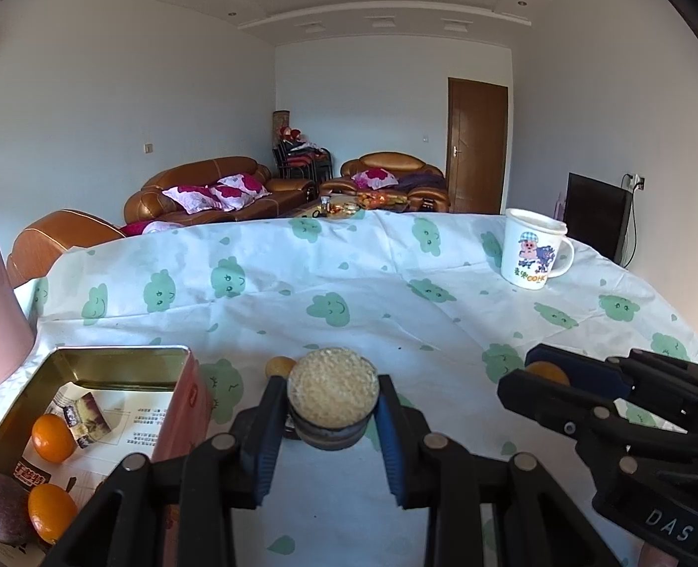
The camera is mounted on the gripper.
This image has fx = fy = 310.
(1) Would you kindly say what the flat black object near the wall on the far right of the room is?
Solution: It looks like a television.
(2) Determine the distance from the point at (202, 314) to the open gold tin at (114, 360). Report lengths in inches.
Solution: 5.1
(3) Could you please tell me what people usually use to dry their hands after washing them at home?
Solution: A towel
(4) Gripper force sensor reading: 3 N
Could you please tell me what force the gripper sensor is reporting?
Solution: The gripper sensor is reporting a force of 3 N.
(5) What is the depth value of the point at (486, 79)? Report lengths in inches.
Solution: 130.4
(6) Compute the depth of the open gold tin at (114, 360) in camera coordinates. Report lengths in inches.
Solution: 7.0
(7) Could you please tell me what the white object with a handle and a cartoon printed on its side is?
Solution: A mug
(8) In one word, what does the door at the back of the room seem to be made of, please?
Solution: Wood
